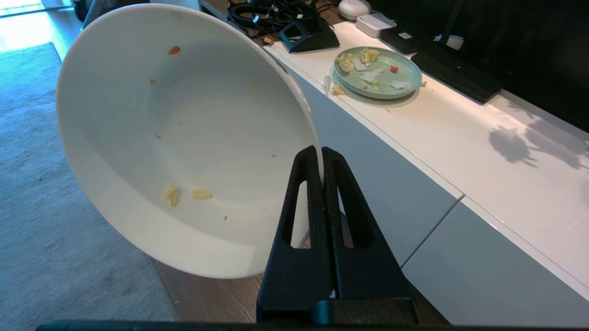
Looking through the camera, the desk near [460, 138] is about 58.0 centimetres away.
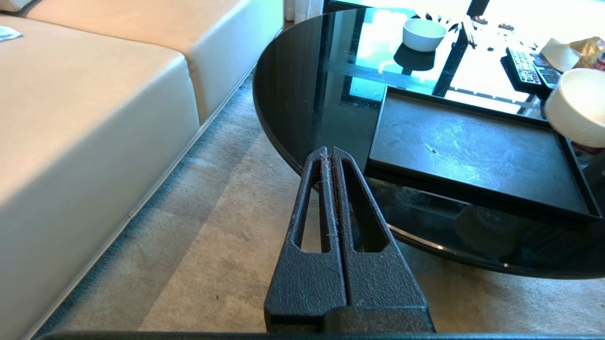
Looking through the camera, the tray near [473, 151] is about 55.9 centimetres away.
